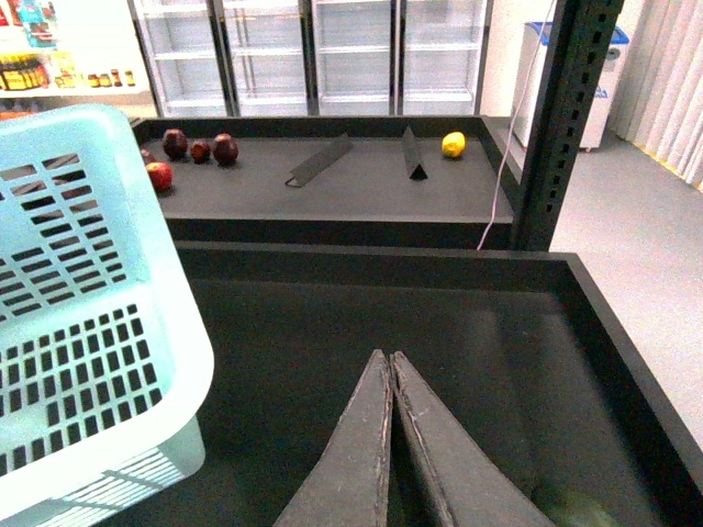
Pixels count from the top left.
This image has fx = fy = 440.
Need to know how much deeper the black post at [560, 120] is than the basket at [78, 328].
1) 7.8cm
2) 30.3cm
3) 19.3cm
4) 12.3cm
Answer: 3)
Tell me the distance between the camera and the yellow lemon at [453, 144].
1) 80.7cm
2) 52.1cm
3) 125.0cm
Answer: 3)
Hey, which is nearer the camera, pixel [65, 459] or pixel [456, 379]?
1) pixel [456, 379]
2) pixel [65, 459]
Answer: 2)
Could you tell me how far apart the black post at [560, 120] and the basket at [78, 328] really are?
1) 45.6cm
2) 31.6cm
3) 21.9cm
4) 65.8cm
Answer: 4)
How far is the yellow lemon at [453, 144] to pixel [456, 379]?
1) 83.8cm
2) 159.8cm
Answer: 1)
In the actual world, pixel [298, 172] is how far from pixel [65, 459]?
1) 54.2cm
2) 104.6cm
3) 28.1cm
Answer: 2)
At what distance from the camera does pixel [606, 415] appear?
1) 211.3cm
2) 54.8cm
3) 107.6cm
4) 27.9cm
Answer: 2)
